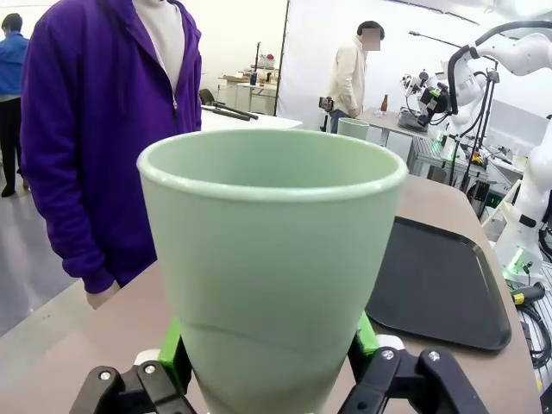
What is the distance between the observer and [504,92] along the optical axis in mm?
2402

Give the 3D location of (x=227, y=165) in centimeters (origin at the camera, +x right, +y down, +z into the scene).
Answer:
(-1.7, -1.9, 11.9)

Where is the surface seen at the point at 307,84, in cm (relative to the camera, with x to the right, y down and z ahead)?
(39.3, -138.4, 313.5)

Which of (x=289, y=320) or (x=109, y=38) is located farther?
(x=109, y=38)

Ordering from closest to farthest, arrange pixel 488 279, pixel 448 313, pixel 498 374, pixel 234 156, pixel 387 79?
pixel 234 156, pixel 498 374, pixel 448 313, pixel 488 279, pixel 387 79

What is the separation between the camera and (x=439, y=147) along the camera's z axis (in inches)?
83.18

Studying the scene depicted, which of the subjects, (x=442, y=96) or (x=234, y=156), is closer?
(x=234, y=156)

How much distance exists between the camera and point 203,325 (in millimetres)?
81

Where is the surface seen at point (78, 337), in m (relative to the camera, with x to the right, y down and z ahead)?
(-0.221, 0.143, 0.294)

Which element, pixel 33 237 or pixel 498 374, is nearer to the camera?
pixel 498 374

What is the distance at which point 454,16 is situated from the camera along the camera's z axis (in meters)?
2.440

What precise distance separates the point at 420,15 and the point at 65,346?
368.1cm

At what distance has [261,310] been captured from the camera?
0.237 ft

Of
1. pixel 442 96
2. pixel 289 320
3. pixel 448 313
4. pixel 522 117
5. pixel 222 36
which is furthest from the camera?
pixel 222 36

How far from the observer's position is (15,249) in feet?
5.326

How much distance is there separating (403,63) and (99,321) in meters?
3.395

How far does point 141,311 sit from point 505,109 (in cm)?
261.5

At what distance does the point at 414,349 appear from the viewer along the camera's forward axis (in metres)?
0.341

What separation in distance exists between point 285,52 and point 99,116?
3109mm

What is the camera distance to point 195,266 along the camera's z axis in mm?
71

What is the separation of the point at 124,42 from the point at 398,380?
571 mm

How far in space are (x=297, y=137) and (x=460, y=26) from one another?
362.3 centimetres

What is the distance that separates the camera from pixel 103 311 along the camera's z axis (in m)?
0.338
